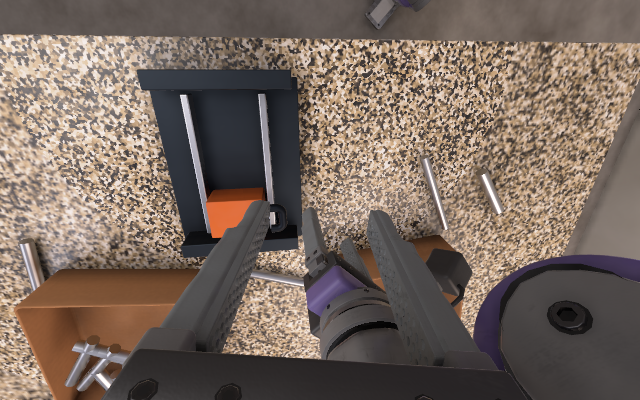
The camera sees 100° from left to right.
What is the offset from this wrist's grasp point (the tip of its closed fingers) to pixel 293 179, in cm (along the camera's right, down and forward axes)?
(-4.3, -4.4, 27.1)

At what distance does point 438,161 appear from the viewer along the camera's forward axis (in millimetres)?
485

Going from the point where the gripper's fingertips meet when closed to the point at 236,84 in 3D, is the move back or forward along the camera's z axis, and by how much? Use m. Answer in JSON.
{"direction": "forward", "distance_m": 0.165}

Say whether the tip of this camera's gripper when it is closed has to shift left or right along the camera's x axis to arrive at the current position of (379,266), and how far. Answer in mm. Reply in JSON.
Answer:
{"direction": "right", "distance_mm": 30}

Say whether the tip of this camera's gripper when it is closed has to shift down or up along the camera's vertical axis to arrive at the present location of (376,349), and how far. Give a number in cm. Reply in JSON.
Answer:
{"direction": "down", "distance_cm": 7.8}

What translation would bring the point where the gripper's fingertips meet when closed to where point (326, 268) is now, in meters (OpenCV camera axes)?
(0.006, 0.047, 0.060)

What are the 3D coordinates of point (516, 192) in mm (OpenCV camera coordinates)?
(390, -15, 535)

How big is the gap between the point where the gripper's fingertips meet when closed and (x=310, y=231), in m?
0.120

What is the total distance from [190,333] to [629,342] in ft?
0.388

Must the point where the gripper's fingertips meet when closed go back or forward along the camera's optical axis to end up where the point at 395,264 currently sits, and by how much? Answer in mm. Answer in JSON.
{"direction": "back", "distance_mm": 55}

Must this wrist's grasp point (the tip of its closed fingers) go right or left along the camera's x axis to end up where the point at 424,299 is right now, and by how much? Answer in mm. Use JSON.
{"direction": "right", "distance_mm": 36}

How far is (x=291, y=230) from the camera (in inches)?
17.84

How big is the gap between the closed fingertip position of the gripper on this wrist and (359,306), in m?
0.073

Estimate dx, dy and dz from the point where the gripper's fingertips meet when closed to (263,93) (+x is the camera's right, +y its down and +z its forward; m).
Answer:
(-0.075, -0.154, 0.195)

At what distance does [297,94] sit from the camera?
15.30 inches

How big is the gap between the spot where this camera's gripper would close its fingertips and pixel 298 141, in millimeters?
270

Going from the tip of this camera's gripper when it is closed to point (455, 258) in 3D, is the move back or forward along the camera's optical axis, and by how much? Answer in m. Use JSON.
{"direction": "forward", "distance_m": 0.020}

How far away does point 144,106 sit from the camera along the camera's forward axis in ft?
1.278

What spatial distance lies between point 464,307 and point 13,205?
89.4 centimetres

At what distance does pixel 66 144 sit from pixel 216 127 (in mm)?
223
